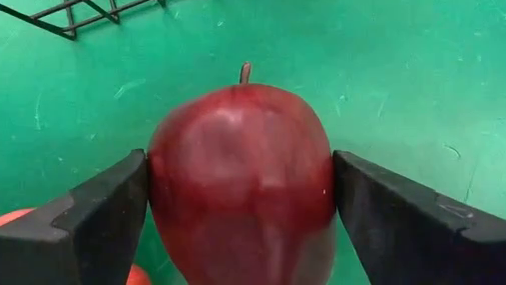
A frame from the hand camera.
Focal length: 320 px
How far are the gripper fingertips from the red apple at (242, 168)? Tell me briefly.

Around 2 centimetres to the red apple at (242, 168).

